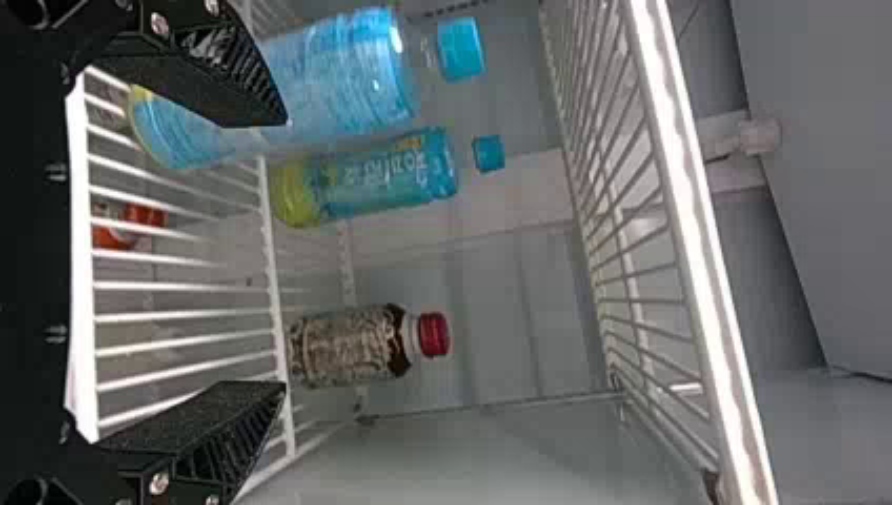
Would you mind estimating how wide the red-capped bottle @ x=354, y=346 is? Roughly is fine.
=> Roughly 6 cm
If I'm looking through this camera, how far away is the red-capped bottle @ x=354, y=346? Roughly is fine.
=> Roughly 36 cm
